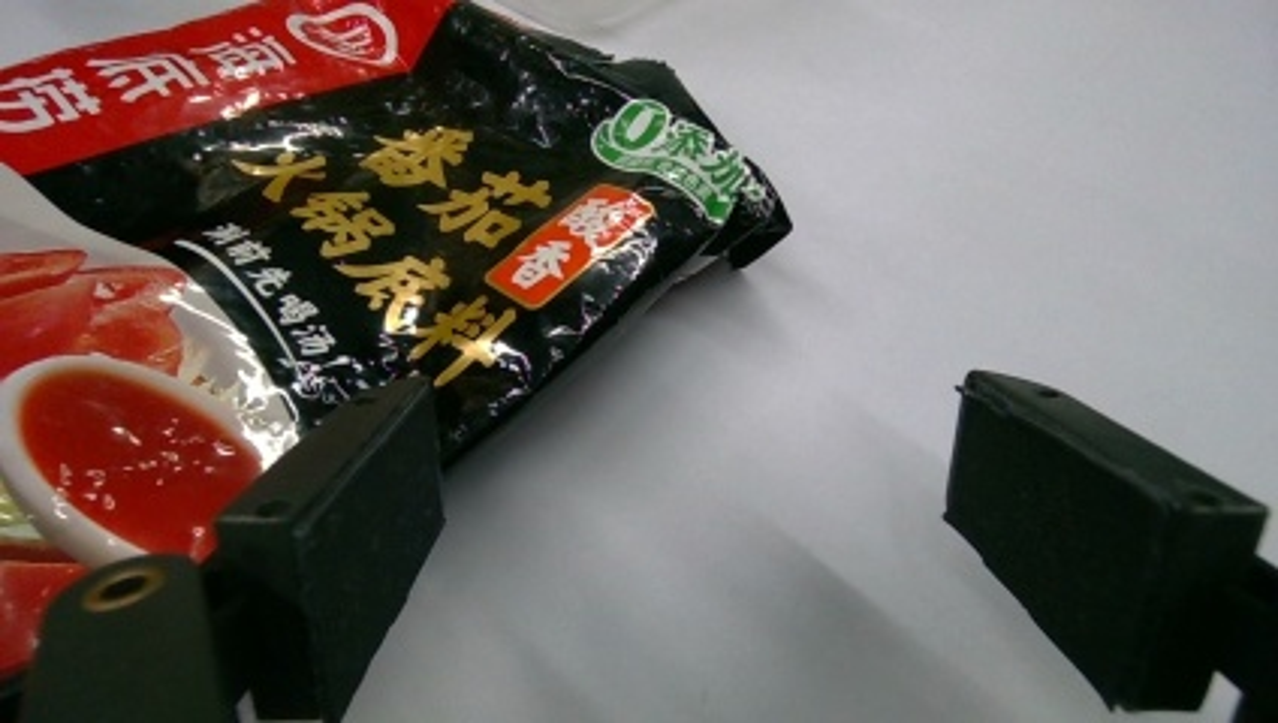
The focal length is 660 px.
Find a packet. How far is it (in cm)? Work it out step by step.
Position in the image: (402, 191)
Edge pixels: (94, 231), (788, 231)
Size in pixels = 788 - 94 = 694 px
Actual size ~ 13.4 cm
Distance = focal length * actual size / size in pixels = 660 * 13.4 / 694 = 12.7 cm
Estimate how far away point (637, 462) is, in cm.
13.0
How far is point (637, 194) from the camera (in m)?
0.131
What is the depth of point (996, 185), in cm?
19.2
